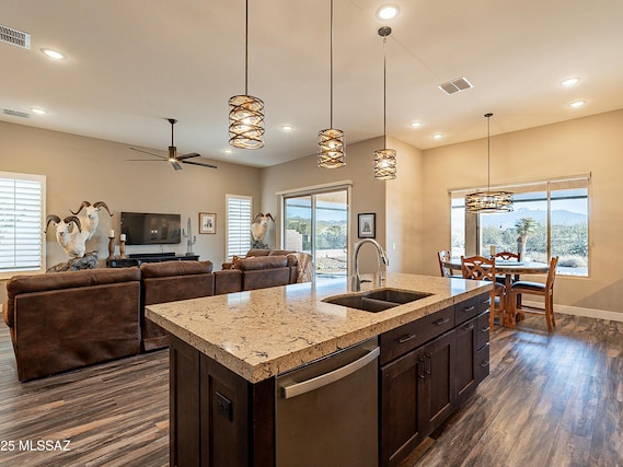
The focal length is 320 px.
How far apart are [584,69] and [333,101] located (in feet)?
9.56

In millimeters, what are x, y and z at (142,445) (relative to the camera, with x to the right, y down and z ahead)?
(-1056, 1337, 2086)

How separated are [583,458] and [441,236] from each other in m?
4.95

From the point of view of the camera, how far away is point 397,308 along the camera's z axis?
5.76 feet

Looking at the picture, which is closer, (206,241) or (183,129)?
(183,129)

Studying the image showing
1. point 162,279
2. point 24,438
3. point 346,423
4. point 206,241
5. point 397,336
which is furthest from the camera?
point 206,241

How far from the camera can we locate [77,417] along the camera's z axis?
241 cm

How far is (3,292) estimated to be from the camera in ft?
18.3

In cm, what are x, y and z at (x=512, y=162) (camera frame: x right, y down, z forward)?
(361, -127, 563)

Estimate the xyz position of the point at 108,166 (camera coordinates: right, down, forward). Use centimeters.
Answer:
(-398, -132, 658)

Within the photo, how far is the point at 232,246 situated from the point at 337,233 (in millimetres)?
2931

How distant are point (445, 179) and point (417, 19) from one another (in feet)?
13.9

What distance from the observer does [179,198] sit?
7.49 meters

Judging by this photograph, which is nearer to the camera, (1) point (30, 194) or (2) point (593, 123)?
(2) point (593, 123)

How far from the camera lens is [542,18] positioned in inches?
106

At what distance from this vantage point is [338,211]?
6910 mm

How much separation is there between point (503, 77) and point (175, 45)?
3626mm

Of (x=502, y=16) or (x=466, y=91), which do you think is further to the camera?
(x=466, y=91)

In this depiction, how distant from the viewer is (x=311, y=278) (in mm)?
6455

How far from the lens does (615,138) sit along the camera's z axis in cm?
464

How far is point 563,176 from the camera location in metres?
5.10

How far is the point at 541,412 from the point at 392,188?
427 cm

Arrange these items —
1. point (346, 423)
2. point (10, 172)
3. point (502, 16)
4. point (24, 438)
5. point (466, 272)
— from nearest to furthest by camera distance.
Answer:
point (346, 423) → point (24, 438) → point (502, 16) → point (466, 272) → point (10, 172)
